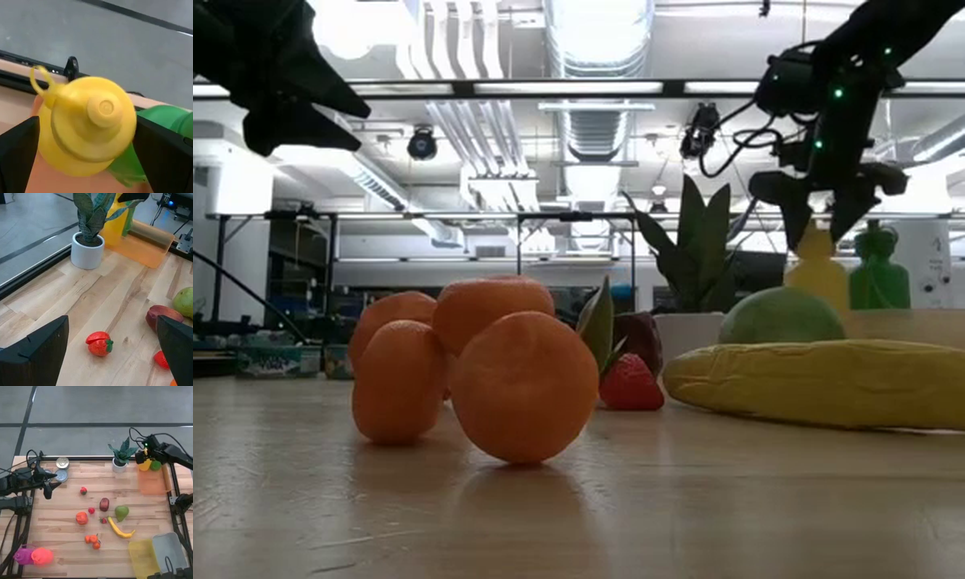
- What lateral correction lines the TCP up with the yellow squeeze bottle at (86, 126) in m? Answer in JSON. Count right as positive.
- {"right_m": -0.004}
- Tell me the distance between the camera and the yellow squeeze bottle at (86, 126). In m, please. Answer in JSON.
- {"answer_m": 0.085}
